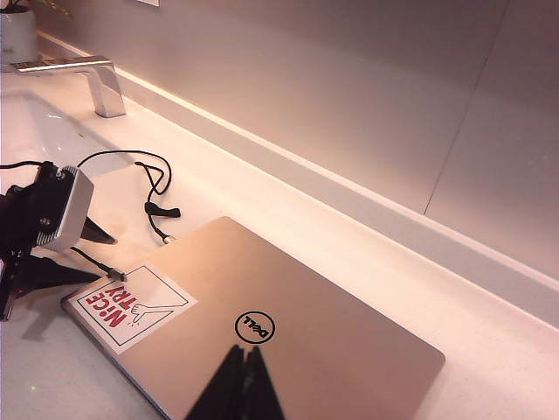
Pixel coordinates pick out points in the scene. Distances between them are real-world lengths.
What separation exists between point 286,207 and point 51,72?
48.8cm

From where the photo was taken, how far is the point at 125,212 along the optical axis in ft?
1.844

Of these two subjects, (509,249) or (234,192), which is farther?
(234,192)

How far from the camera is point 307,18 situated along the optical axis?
56.1 cm

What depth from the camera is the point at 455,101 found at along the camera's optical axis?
0.477 metres

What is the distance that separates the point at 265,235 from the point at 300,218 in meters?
0.073

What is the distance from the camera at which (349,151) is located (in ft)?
1.967

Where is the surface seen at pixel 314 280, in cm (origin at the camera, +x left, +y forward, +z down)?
(-3.6, 46.8, 8.4)

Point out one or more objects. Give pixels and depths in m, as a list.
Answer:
- chrome faucet [88, 73]: 0.770 m
- sink basin [35, 131]: 0.731 m
- silver-grey Dell laptop [288, 351]: 0.381 m

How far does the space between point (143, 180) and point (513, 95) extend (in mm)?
522

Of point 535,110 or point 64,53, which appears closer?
point 535,110

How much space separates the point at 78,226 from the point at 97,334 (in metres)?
0.106

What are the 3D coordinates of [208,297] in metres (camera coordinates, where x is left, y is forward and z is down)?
(0.081, 0.423, 0.094)

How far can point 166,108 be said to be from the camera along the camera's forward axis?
833 millimetres

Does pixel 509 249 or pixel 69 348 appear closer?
pixel 69 348

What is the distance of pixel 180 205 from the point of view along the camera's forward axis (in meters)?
0.594

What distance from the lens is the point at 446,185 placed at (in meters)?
0.524

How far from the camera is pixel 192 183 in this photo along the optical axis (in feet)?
2.136
